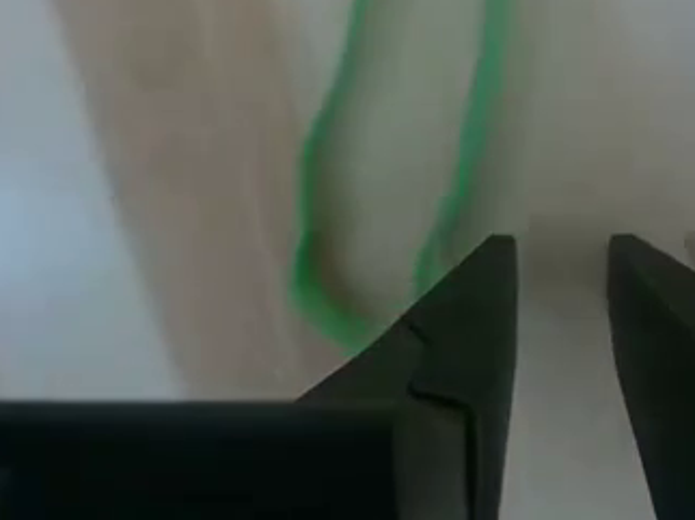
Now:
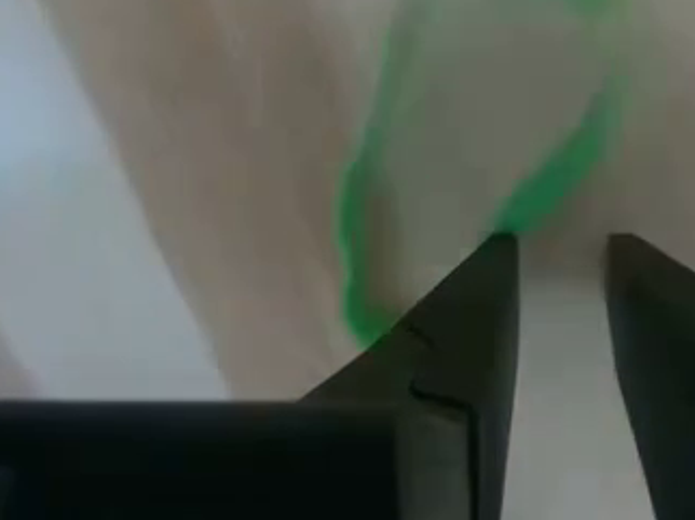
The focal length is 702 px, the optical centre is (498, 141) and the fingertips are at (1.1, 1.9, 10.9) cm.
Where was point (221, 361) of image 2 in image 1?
[172, 351]
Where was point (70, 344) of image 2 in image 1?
[33, 335]
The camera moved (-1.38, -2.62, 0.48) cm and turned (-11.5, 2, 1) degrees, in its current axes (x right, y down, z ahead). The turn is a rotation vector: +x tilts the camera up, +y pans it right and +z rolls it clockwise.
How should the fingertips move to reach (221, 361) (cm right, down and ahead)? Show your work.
In image 1: (172, 351)
Lens distortion: small
Without the rotation = (172, 351) rotated by (11.5, -2, -1) degrees = (158, 212)
Parallax in y = 212 - 361 = -149 px
Pixels from centre = 212 - 141 = 71 px
Depth = (focal length · move down - pixels from centre · move ahead) / parallax = (702 · (-2.62) - 71 · 0.48) / (-149) = (-1839.24 - 34.08) / (-149) = -1873.32 / (-149) = 12.6 cm
Right of the camera = (x - centre x) · depth / focal length = (221 - 498) · 12.6 / 702 = -5.0 cm
Down from the camera = (y - centre y) · depth / focal length = (361 - 141) · 12.6 / 702 = 3.9 cm
Offset = (right, down, depth) - fingertips = (-5.0, 3.9, 12.6) - (1.1, 1.9, 10.9) = (-6.1, 2.0, 1.7) cm
Between the fingers? no
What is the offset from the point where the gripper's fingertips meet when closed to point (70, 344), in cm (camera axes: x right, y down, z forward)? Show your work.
In image 1: (33, 335)
Lens distortion: small
Without the rotation = (33, 335) rotated by (11.5, -2, -1) degrees = (17, 200)
Parallax in y = 200 - 344 = -144 px
Pixels from centre = 200 - 141 = 59 px
Depth = (focal length · move down - pixels from centre · move ahead) / parallax = (702 · (-2.62) - 59 · 0.48) / (-144) = (-1839.24 - 28.32) / (-144) = -1867.56 / (-144) = 13.0 cm
Right of the camera = (x - centre x) · depth / focal length = (70 - 498) · 13.0 / 702 = -7.9 cm
Down from the camera = (y - centre y) · depth / focal length = (344 - 141) · 13.0 / 702 = 3.8 cm
Offset = (right, down, depth) - fingertips = (-7.9, 3.8, 13.0) - (1.1, 1.9, 10.9) = (-9.0, 1.9, 2.1) cm
Between the fingers? no
